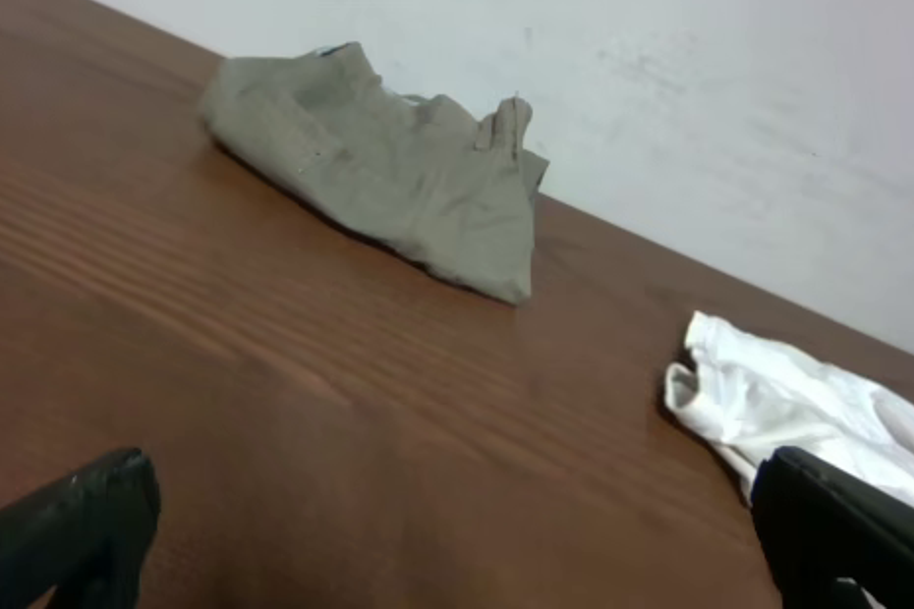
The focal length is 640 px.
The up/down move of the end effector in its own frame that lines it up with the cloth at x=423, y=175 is 7.8cm down.
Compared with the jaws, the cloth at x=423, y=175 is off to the left.
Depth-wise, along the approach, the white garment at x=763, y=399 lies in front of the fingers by 25.9cm.
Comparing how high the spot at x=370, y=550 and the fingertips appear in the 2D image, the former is lower.
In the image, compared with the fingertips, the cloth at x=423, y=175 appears higher.
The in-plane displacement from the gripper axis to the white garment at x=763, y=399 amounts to 19.7cm to the right and 19.2cm down.
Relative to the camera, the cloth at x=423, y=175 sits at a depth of 46.2cm.
